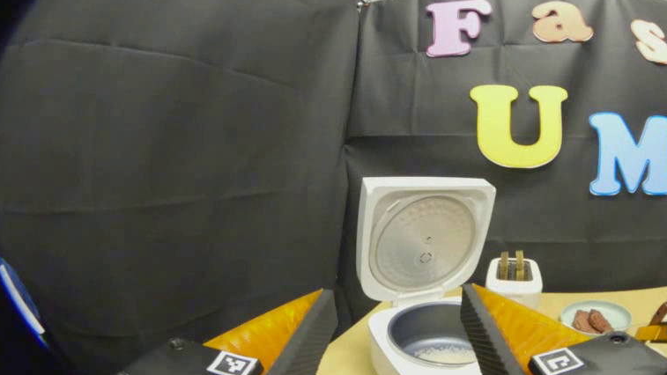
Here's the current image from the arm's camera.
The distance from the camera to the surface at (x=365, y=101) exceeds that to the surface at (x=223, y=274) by 39 centimetres.
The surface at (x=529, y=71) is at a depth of 72 centimetres.
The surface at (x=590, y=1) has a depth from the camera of 48 centimetres.
